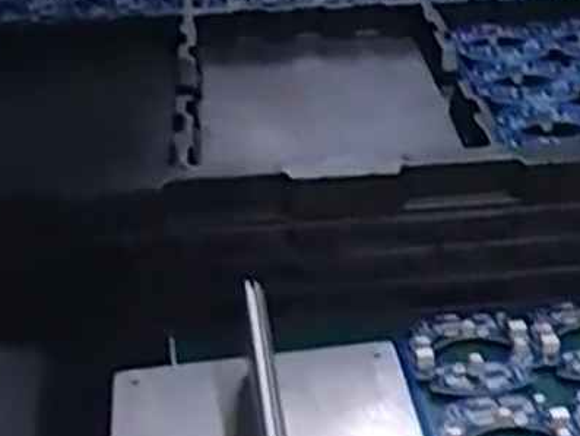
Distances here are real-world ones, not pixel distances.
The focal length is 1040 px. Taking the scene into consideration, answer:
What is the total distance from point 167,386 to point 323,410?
77 mm

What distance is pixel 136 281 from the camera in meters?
0.539

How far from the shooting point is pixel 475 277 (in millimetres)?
552

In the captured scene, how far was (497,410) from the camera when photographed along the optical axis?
0.482 m

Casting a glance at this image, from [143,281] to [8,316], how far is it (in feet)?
0.234

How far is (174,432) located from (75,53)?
0.319 m

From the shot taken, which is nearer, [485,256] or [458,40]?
[485,256]

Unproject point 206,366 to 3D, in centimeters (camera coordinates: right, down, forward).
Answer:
(-4.1, 7.4, 51.6)

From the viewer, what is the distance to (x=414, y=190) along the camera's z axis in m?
0.529

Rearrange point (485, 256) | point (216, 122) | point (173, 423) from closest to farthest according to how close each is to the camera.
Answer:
point (173, 423) < point (485, 256) < point (216, 122)

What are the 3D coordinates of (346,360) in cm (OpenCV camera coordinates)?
(2.9, 7.2, 52.0)

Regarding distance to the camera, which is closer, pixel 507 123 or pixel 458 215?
pixel 458 215

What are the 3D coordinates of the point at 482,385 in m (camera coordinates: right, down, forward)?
(0.095, 0.082, 0.500)

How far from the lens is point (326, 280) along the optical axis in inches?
21.58

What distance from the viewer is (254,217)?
529 mm

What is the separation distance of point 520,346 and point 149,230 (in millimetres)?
196

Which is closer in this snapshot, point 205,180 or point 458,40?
point 205,180

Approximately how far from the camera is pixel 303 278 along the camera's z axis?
547 mm

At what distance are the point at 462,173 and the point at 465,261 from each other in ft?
0.162

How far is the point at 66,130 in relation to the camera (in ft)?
2.424

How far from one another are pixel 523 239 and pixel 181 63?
249 millimetres

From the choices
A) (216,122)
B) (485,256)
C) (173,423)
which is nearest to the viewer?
(173,423)

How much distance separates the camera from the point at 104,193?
1.685 ft
